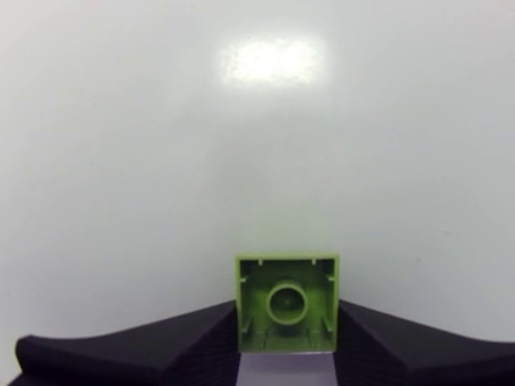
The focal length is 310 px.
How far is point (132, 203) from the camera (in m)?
0.117
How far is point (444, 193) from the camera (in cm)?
11.7
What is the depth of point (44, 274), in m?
0.116
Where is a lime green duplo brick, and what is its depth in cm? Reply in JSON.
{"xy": [286, 282], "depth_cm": 9.8}
